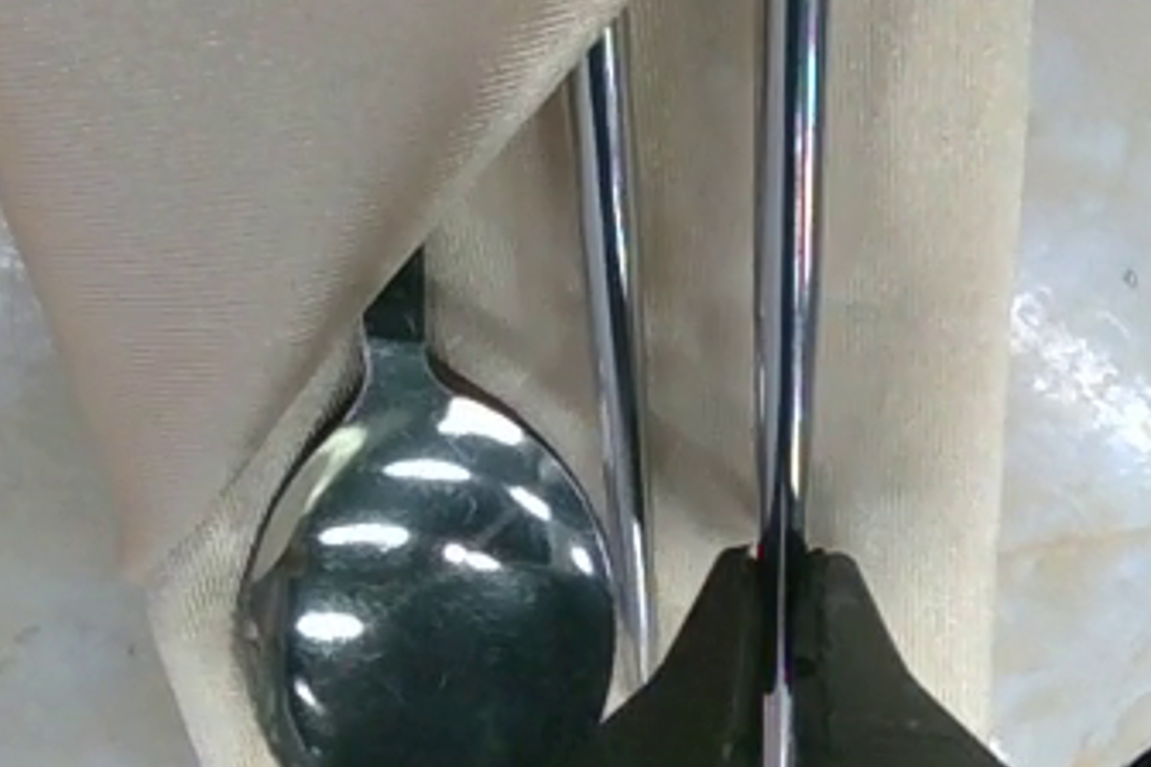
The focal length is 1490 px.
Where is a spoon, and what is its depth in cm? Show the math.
Position in the image: (426, 607)
Endpoints: (251, 679), (559, 462)
Apparent size = sqrt((559 - 251)^2 + (679 - 462)^2) = 377 px
Physical size ≈ 3.6 cm
Depth = focal length * physical size / apparent size = 1490 * 3.6 / 377 = 14.2 cm
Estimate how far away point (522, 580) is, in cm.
14.7
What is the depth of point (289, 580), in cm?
14.1
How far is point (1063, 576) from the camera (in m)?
0.187
